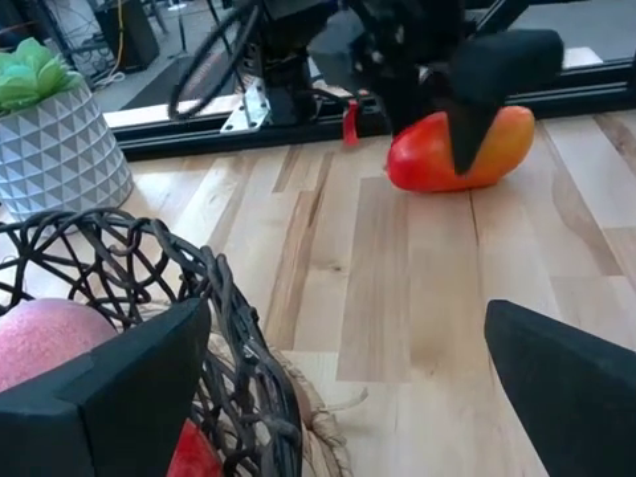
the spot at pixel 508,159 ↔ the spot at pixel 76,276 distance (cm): 37
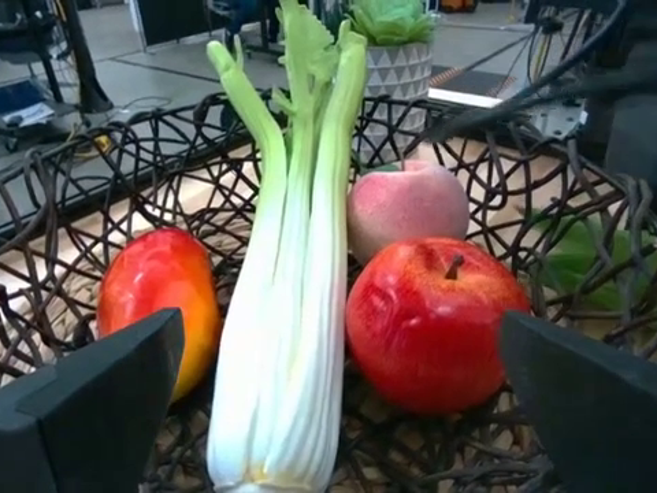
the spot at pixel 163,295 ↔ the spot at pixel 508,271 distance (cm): 17
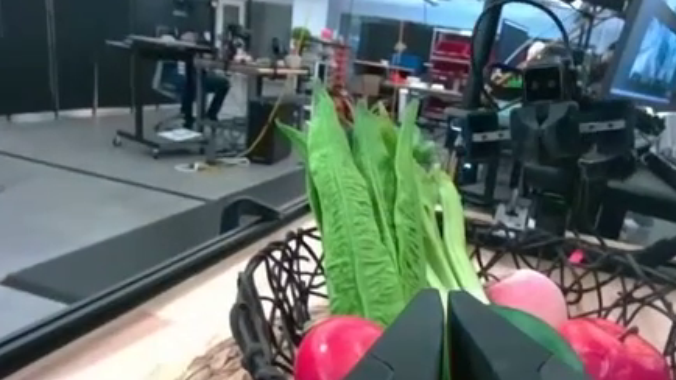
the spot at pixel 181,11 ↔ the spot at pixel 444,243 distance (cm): 449
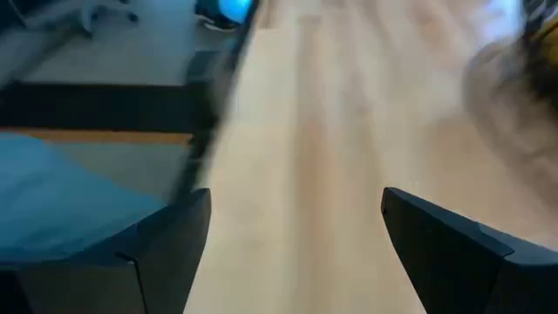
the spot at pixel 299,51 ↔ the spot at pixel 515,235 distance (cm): 29
